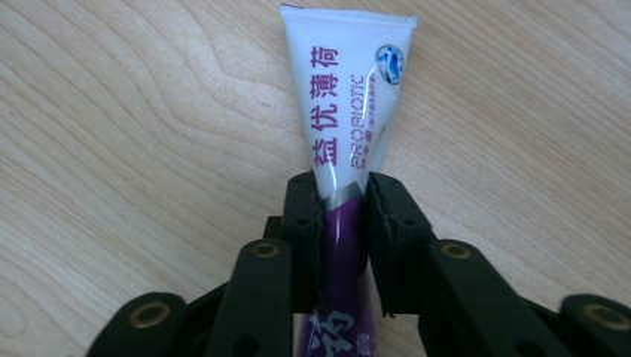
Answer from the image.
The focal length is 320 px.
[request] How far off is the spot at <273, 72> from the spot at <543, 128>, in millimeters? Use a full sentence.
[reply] From the spot at <543, 128> to the spot at <273, 72> it is 104 mm.
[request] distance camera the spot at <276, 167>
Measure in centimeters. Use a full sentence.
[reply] In camera coordinates, the spot at <276, 167> has a depth of 12 cm.
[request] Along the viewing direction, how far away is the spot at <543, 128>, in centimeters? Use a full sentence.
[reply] Looking through the camera, the spot at <543, 128> is about 12 cm away.
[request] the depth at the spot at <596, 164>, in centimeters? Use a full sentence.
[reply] The camera is separated from the spot at <596, 164> by 12 cm.
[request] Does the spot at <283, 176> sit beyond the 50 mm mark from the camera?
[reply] Yes.
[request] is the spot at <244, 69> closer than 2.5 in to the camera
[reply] No.
